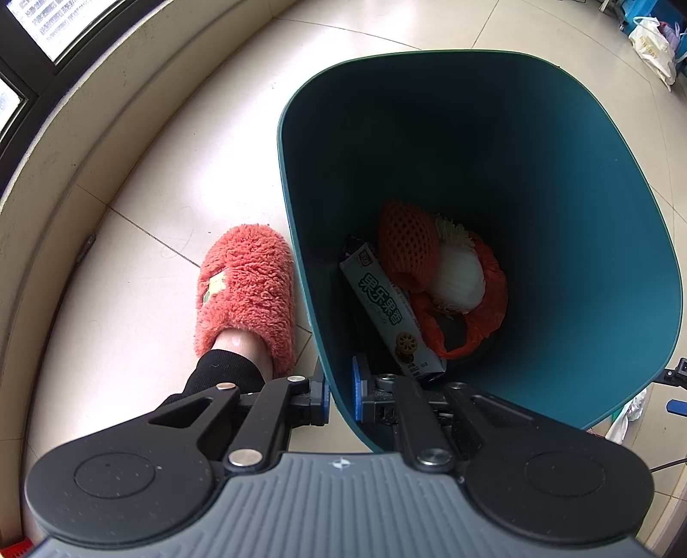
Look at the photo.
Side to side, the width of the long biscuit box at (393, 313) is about 47 millimeters.
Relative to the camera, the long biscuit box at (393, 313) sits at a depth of 356 millimeters.
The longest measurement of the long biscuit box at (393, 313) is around 163 millimeters.
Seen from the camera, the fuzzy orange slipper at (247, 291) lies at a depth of 357 millimeters.
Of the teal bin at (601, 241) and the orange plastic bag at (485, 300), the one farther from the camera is the orange plastic bag.
